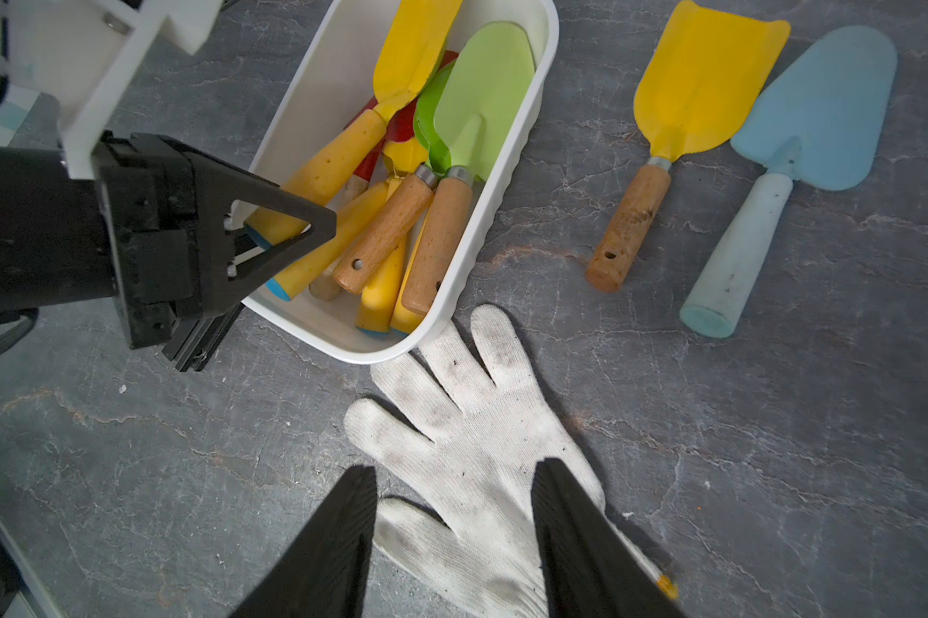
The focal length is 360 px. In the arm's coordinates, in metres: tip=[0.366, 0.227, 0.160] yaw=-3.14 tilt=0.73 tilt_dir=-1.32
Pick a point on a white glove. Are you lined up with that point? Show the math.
White glove: pixel (449, 400)
Going straight down, the gripper lands at: (503, 428)
Offset right in the picture ≈ -0.037 m
Offset up in the picture ≈ 0.015 m
Picture right, in the arm's axes = (cos(yaw), sin(yaw)) = (cos(-3.14), sin(-3.14)) = (-1.000, -0.002)
Picture up, in the arm's axes = (-sin(yaw), cos(yaw)) = (0.002, -1.000)
Move = offset right × picture right + offset up × picture up = -0.037 × (-1.000, -0.002) + 0.015 × (0.002, -1.000) = (0.037, -0.015) m
Goal = tip + move = (0.366, 0.227) + (0.037, -0.015) = (0.403, 0.212) m
Length of the move = √(0.037² + (-0.015)²) = 0.040 m
Lined up (within 0.02 m)? 0.040 ≥ 0.02, so no
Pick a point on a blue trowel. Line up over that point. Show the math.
Blue trowel: pixel (815, 118)
Going straight down, the gripper lands at: (503, 428)
Offset right in the picture ≈ 0.193 m
Offset up in the picture ≈ 0.173 m
Picture right, in the arm's axes = (cos(yaw), sin(yaw)) = (cos(-3.14), sin(-3.14)) = (-1.000, -0.002)
Picture up, in the arm's axes = (-sin(yaw), cos(yaw)) = (0.002, -1.000)
Move = offset right × picture right + offset up × picture up = 0.193 × (-1.000, -0.002) + 0.173 × (0.002, -1.000) = (-0.193, -0.173) m
Goal = tip + move = (0.366, 0.227) + (-0.193, -0.173) = (0.173, 0.054) m
Length of the move = √((-0.193)² + (-0.173)²) = 0.259 m
Already lined up (within 0.02 m)? 0.259 ≥ 0.02, so no
